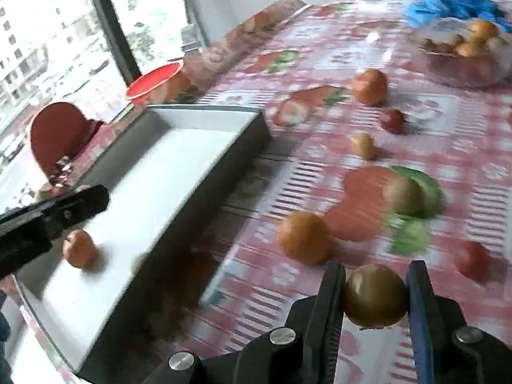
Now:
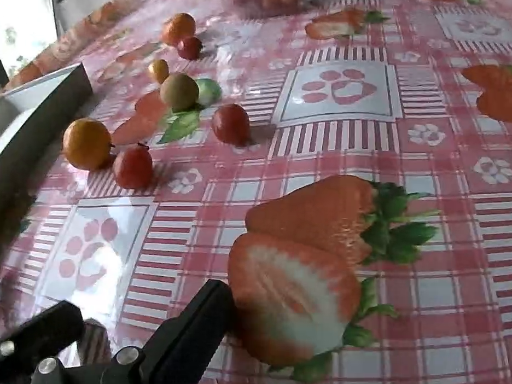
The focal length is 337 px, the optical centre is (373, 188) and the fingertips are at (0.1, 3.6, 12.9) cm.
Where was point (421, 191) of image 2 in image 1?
out of view
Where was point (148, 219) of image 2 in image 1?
[392, 343]
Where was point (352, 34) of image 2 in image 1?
out of view
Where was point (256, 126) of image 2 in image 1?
[489, 257]
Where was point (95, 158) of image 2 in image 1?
[317, 256]
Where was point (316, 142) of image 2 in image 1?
out of view
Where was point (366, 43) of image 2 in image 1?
out of view
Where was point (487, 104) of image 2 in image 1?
out of view
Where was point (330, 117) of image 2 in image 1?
out of view
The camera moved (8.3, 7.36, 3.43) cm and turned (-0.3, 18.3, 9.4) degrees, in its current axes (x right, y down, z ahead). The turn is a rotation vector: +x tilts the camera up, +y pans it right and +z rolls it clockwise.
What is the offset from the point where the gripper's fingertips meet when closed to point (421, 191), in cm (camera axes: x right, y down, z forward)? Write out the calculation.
In image 1: out of view, so can't triangulate
Depth by eye: about 15.1 cm
Right of the camera = (x - centre x) * depth / focal length = (421 - 373) * 15.1 / 337 = 2.2 cm
Down from the camera = (y - centre y) * depth / focal length = (191 - 188) * 15.1 / 337 = 0.1 cm
Offset = (right, down, depth) - fingertips = (2.2, 0.1, 15.1) - (0.1, 3.6, 12.9) = (2.1, -3.5, 2.2) cm
Between the fingers? no
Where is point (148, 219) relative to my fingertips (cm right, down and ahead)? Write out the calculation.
In image 1: (392, 343)
Lens distortion: too large to triangulate
Depth by eye: about 14.1 cm
Right of the camera: about -11.3 cm
Down from the camera: about 1.6 cm
Offset = (right, down, depth) - fingertips = (-11.3, 1.6, 14.1) - (0.1, 3.6, 12.9) = (-11.4, -2.0, 1.2) cm
Between the fingers? no
